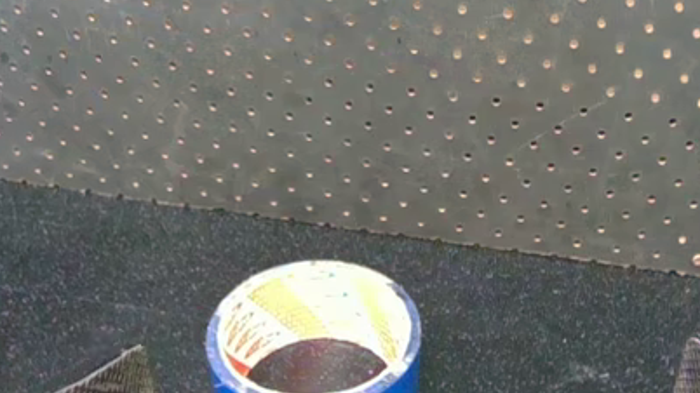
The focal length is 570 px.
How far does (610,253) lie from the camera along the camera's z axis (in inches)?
14.16

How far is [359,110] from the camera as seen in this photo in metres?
0.370

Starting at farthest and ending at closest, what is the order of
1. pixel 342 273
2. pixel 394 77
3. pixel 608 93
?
1. pixel 394 77
2. pixel 608 93
3. pixel 342 273

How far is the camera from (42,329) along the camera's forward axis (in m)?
0.315

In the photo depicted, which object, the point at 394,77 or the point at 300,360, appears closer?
the point at 300,360

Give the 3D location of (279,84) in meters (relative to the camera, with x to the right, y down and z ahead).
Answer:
(-0.045, -0.074, 0.379)

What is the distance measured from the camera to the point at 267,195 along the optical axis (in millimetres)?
423

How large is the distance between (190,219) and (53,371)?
136 millimetres

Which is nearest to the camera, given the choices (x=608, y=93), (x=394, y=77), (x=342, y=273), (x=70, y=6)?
(x=342, y=273)

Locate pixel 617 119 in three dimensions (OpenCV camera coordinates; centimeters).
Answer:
(15.8, -4.6, 31.9)

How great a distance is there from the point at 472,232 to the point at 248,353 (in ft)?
0.565

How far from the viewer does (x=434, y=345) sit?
299 mm

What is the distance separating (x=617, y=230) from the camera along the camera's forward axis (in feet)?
1.152

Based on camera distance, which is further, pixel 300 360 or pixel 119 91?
pixel 119 91

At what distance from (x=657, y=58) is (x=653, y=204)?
0.093m

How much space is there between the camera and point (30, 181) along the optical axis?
0.458 metres

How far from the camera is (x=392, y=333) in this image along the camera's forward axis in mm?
271

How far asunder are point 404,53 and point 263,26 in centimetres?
9.1

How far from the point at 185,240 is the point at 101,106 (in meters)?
0.124

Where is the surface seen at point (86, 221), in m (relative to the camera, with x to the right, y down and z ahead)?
(-0.175, 0.016, 0.406)

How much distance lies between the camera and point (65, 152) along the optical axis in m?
0.456

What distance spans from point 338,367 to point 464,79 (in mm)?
179

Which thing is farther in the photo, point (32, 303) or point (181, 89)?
point (181, 89)
